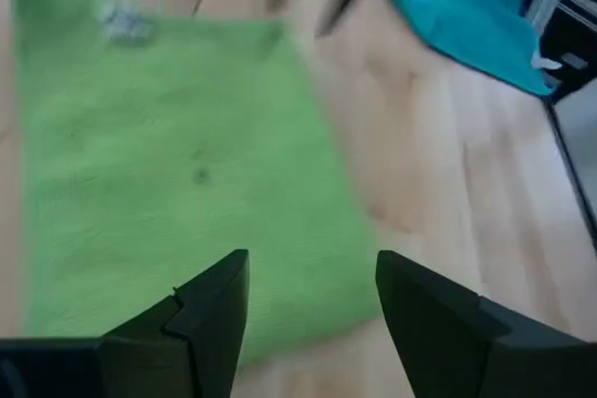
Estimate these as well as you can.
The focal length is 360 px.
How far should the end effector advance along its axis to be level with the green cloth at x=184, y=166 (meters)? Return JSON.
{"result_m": 0.082}
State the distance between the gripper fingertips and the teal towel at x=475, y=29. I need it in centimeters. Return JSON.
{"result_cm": 39.9}
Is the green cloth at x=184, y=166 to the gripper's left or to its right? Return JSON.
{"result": "left"}
